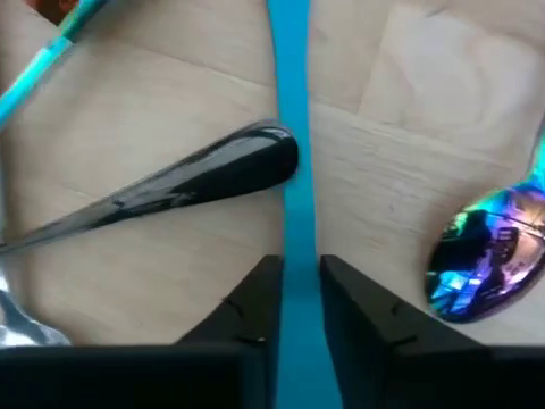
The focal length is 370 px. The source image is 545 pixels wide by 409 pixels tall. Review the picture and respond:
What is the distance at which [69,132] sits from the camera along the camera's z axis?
104 mm

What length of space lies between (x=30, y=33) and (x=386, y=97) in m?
0.102

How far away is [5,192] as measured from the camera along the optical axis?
0.104 m

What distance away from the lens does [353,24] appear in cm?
10.0

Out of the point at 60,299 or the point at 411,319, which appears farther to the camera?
the point at 60,299

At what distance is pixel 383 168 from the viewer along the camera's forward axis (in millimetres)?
103

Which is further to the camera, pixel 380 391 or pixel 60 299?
pixel 60 299

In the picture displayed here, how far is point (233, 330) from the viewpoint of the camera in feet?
0.203

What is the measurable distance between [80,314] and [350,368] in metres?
0.080

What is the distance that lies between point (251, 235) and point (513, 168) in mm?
75

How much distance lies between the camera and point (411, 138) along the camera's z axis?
0.102m

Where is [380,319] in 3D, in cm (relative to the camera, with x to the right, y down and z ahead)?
(1.9, 2.1, 6.6)

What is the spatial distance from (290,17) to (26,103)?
78mm

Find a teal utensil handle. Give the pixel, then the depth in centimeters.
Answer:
(300, 216), 10.3 centimeters

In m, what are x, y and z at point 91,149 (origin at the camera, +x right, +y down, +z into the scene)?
(-0.052, -0.016, 0.104)

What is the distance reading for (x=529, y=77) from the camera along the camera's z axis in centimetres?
10.0

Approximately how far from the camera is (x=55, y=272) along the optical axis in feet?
0.350
